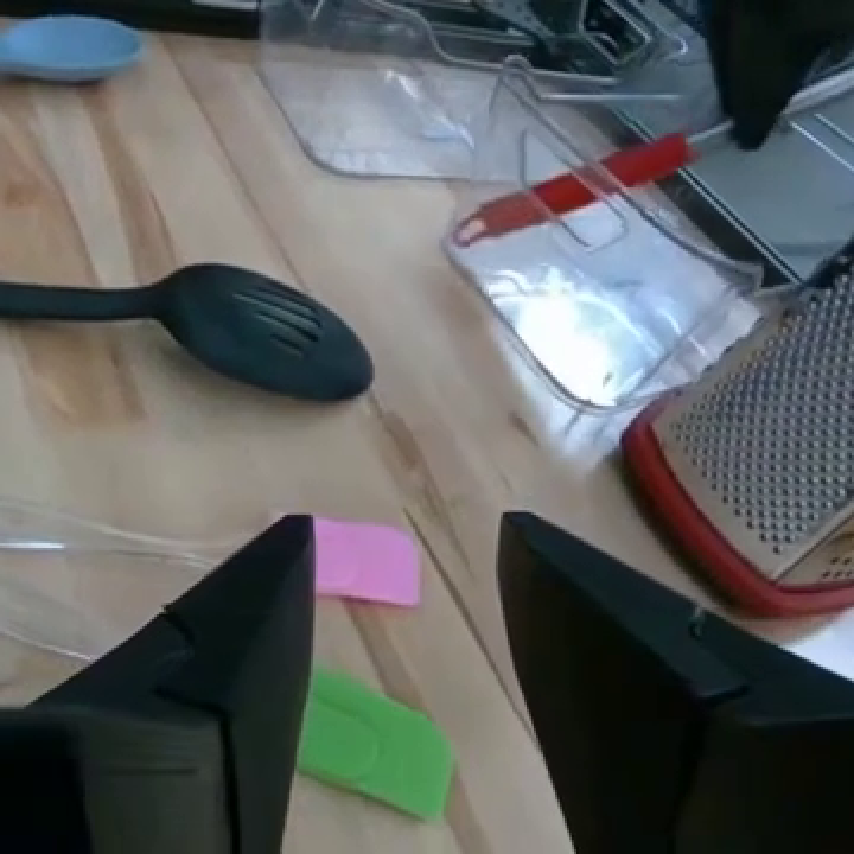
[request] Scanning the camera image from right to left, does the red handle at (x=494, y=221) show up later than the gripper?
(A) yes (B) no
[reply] B
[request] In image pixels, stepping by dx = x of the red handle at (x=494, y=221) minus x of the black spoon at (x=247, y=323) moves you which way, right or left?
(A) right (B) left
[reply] A
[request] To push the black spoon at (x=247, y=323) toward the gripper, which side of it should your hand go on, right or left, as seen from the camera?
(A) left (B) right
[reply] A
